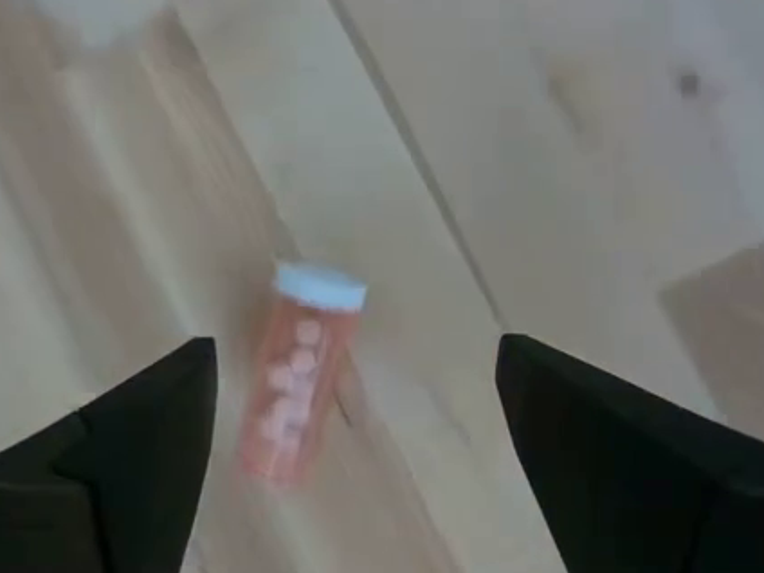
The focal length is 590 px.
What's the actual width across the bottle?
2.8 cm

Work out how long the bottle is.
7.1 cm

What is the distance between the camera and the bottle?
18.5 cm

